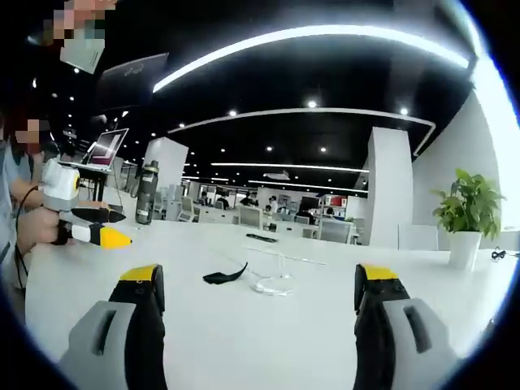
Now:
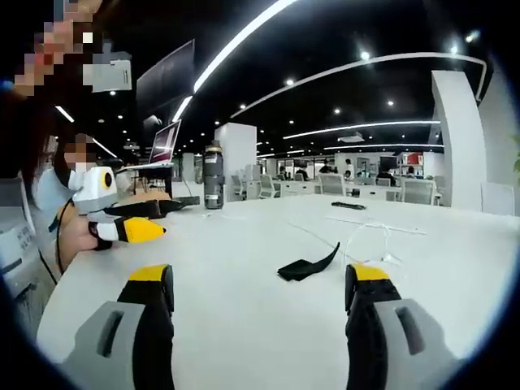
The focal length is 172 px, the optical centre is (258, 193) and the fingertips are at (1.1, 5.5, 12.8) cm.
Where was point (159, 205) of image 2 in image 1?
[109, 215]
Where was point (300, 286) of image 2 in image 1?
[219, 287]
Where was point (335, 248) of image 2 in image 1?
[244, 267]
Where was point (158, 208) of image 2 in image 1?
[108, 217]
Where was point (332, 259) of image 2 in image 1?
[241, 274]
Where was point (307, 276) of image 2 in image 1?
[224, 282]
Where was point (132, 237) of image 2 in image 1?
[104, 243]
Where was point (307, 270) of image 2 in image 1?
[224, 278]
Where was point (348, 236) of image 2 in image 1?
[255, 260]
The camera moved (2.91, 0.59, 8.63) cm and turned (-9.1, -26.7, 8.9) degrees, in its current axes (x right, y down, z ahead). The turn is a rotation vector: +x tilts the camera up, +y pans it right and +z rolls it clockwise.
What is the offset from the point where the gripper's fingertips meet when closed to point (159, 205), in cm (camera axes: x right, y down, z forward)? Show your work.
Match in image 1: (109, 215)
Lens distortion: too large to triangulate
Estimated depth ≈ 28.0 cm
Right of the camera ≈ -18.3 cm
Down from the camera ≈ 2.2 cm
Offset = (right, down, depth) - fingertips = (-18.3, 2.2, 28.0) - (1.1, 5.5, 12.8) = (-19.4, -3.3, 15.2) cm
Is that point where the fingertips would close? no
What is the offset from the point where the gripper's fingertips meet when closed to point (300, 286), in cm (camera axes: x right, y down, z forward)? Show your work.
Match in image 1: (219, 287)
Lens distortion: too large to triangulate
Estimated depth ≈ 15.8 cm
Right of the camera ≈ 4.4 cm
Down from the camera ≈ 9.8 cm
Offset = (right, down, depth) - fingertips = (4.4, 9.8, 15.8) - (1.1, 5.5, 12.8) = (3.3, 4.3, 3.0) cm
Is that point where the fingertips would close? no
